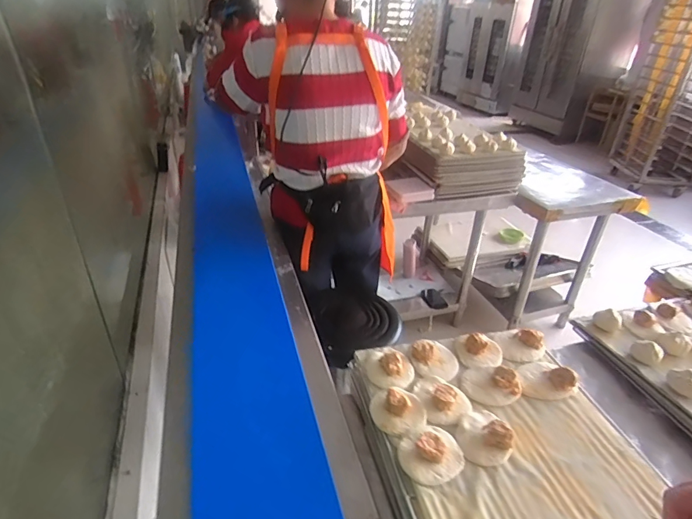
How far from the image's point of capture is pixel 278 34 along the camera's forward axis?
1.02 m

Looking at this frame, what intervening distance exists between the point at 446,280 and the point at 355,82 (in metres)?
1.46

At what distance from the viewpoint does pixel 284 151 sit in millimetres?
1143

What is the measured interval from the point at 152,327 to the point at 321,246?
31.04 inches

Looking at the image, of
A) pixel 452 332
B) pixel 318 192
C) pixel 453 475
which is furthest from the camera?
pixel 452 332

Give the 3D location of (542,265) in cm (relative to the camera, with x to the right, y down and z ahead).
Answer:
(107.2, 3.3, 233.4)

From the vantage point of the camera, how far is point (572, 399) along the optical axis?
774 millimetres

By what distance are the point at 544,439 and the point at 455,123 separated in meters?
1.60

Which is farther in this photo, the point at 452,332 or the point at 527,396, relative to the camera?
the point at 452,332

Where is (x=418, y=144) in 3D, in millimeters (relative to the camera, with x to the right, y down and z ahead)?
(298, -471, 1756)

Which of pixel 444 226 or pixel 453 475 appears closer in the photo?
pixel 453 475

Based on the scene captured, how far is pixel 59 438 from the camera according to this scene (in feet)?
3.48

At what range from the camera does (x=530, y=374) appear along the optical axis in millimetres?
817

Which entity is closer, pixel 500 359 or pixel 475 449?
pixel 475 449

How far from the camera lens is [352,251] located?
135.3 centimetres

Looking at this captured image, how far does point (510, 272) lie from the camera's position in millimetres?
2387

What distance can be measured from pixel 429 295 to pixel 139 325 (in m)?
1.32

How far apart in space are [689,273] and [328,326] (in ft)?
3.34

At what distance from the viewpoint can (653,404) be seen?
843 millimetres

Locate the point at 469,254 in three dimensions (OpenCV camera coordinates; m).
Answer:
(0.598, -0.024, 2.072)

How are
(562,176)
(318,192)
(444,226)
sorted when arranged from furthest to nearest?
(444,226) → (562,176) → (318,192)

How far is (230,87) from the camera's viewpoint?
1.23m

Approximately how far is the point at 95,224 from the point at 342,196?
3.428 ft
